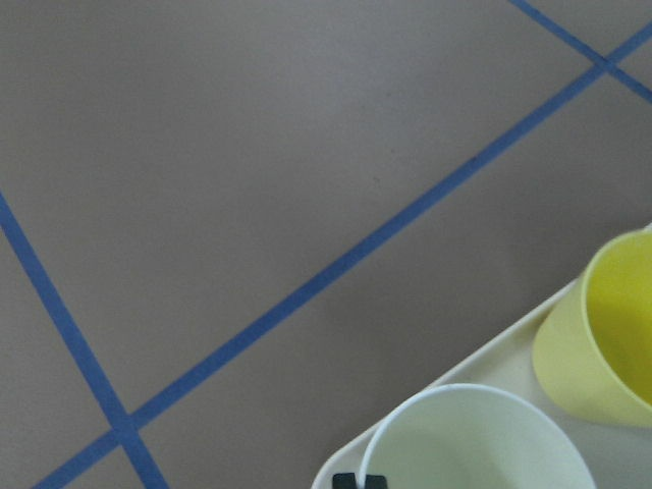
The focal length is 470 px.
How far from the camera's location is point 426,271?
30.8 cm

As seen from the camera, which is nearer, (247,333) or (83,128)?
(247,333)

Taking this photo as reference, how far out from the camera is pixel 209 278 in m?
0.308

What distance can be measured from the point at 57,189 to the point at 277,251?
15.7 centimetres

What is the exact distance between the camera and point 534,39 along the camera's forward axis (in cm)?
36.9

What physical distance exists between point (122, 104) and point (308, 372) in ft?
0.769

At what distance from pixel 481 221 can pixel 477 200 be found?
16 millimetres

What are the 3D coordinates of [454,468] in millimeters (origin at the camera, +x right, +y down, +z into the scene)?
(65, 111, 239)

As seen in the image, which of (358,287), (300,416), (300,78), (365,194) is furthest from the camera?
(300,78)

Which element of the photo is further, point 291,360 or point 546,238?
point 546,238

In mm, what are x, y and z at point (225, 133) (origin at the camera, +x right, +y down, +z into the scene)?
(-71, -80, 334)

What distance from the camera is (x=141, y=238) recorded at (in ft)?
1.035

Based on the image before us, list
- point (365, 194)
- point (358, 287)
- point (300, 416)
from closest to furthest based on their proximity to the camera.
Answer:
point (300, 416), point (358, 287), point (365, 194)

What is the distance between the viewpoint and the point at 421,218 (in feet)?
1.053

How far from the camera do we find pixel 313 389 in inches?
10.95

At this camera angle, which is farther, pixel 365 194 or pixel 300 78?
pixel 300 78

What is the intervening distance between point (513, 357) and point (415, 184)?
0.421ft

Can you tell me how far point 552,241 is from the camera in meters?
0.312

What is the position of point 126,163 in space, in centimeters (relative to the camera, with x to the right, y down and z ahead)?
(-13.8, -5.8, 32.8)

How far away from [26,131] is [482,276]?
1.093 ft

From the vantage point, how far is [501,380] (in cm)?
27.2

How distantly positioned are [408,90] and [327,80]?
6.0 centimetres

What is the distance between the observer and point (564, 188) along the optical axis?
324mm
